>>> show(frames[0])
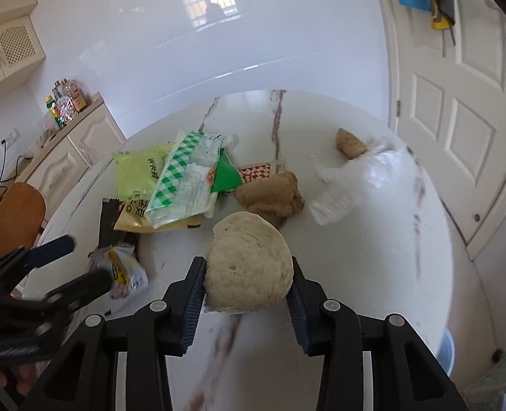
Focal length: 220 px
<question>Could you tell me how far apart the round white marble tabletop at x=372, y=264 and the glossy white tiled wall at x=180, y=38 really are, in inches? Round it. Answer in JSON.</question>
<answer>{"answer_in": 49}</answer>
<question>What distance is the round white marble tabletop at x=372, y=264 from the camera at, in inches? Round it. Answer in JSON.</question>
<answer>{"answer_in": 5}</answer>
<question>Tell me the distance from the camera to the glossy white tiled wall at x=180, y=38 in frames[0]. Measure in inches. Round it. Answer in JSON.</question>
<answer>{"answer_in": 35}</answer>
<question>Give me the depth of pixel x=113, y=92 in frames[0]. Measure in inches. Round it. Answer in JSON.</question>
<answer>{"answer_in": 41}</answer>
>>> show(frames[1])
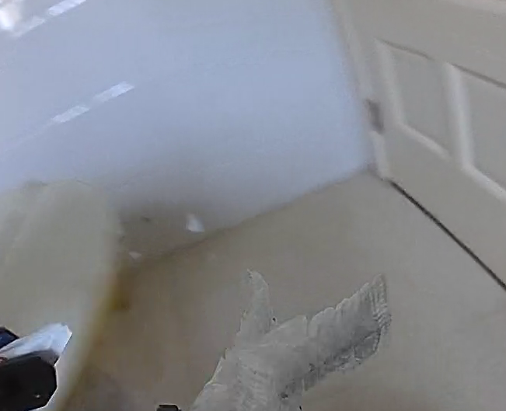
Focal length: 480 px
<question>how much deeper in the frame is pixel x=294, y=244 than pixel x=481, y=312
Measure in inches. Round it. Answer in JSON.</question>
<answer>{"answer_in": 17}</answer>
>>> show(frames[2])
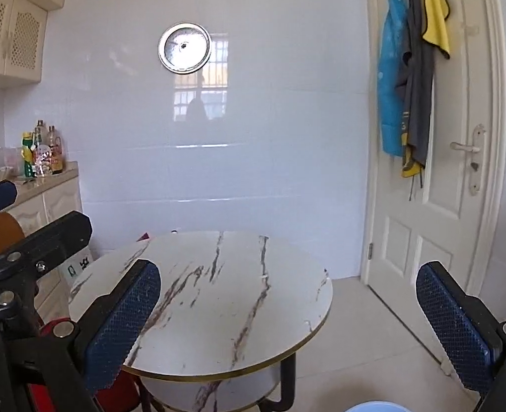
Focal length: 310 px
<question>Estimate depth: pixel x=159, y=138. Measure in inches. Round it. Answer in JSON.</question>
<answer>{"answer_in": 62}</answer>
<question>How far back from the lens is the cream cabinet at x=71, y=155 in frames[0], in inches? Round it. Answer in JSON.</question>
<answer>{"answer_in": 33}</answer>
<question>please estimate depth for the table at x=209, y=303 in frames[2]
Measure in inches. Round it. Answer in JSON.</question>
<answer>{"answer_in": 22}</answer>
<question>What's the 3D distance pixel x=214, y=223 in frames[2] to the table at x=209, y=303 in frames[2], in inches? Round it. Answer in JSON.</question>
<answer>{"answer_in": 47}</answer>
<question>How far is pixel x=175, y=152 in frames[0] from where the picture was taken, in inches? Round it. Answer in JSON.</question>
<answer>{"answer_in": 7}</answer>
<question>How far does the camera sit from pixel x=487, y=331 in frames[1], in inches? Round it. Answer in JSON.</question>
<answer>{"answer_in": 38}</answer>
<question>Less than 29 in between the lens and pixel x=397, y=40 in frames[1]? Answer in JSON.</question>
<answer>{"answer": false}</answer>
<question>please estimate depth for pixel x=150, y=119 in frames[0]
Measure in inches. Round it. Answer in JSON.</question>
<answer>{"answer_in": 47}</answer>
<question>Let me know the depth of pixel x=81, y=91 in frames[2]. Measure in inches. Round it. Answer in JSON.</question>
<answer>{"answer_in": 57}</answer>
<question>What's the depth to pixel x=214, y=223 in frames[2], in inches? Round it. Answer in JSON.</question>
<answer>{"answer_in": 68}</answer>
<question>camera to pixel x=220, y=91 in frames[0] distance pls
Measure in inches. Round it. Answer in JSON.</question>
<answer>{"answer_in": 44}</answer>
